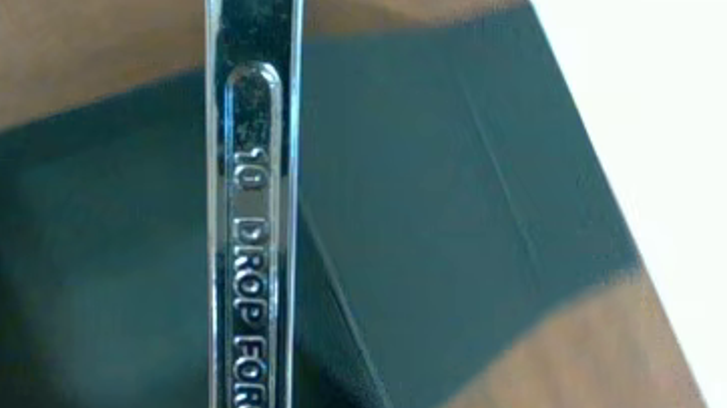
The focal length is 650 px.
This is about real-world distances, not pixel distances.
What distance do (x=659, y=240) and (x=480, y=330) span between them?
0.550 feet

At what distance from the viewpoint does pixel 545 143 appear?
469 mm

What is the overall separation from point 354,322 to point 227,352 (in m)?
0.227

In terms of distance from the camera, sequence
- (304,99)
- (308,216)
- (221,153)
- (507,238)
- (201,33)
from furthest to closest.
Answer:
(507,238)
(201,33)
(304,99)
(308,216)
(221,153)

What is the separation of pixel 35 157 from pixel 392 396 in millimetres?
218

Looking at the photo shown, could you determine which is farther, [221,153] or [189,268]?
[189,268]

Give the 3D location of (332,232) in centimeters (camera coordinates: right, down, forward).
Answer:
(-1.6, 1.4, 31.1)

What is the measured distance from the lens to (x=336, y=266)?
1.005ft

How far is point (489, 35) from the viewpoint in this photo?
1.536 ft

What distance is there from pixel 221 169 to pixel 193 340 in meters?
0.296

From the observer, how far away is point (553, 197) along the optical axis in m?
0.464

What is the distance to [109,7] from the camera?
14.53 inches

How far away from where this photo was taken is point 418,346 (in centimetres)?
33.2

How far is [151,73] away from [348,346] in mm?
195

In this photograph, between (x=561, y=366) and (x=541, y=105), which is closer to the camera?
(x=561, y=366)

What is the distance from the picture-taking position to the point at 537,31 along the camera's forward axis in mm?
484

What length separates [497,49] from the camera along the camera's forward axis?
46.8cm

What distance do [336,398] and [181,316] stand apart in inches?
3.81

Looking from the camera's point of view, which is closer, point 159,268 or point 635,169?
point 159,268

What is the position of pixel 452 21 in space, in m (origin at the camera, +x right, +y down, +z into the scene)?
(0.056, -0.120, 0.460)

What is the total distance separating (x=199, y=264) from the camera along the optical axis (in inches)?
14.12

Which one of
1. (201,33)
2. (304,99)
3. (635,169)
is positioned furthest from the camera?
(635,169)

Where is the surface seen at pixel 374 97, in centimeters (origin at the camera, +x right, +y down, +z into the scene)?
(0.4, -5.8, 37.5)
